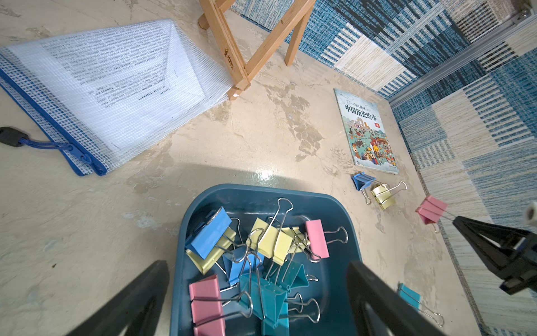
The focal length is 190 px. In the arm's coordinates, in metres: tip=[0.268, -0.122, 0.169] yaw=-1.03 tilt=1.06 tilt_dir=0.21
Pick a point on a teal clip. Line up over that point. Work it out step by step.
Teal clip: at (275, 295)
Where the gripper would land: (192, 271)
Offset right in the picture ≈ 0.079 m
Offset up in the picture ≈ -0.022 m
Picture right, in the arm's axes = (cos(yaw), sin(yaw)) = (cos(-1.03), sin(-1.03)) = (0.515, -0.857)
Picture up, in the arm's axes = (-sin(yaw), cos(yaw)) = (0.857, 0.515)
Move = offset right × picture right + offset up × picture up = 0.079 × (0.515, -0.857) + (-0.022) × (0.857, 0.515) = (0.022, -0.079) m
New position = tip + move = (0.268, -0.122) + (0.022, -0.079) = (0.290, -0.201) m
Length of the move = √(0.022² + (-0.079)²) = 0.082 m
Lined up before moving (within 0.02 m)? 0.082 ≥ 0.02, so no
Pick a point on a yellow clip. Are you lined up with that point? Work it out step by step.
Yellow clip: at (265, 247)
Where the gripper would land: (192, 271)
Offset right in the picture ≈ 0.072 m
Offset up in the picture ≈ 0.023 m
Picture right, in the arm's axes = (cos(yaw), sin(yaw)) = (cos(-1.03), sin(-1.03)) = (0.515, -0.857)
Picture up, in the arm's axes = (-sin(yaw), cos(yaw)) = (0.857, 0.515)
Move = offset right × picture right + offset up × picture up = 0.072 × (0.515, -0.857) + 0.023 × (0.857, 0.515) = (0.057, -0.050) m
New position = tip + move = (0.268, -0.122) + (0.057, -0.050) = (0.325, -0.172) m
Length of the move = √(0.057² + (-0.050)²) = 0.076 m
Lined up (within 0.02 m)? 0.076 ≥ 0.02, so no
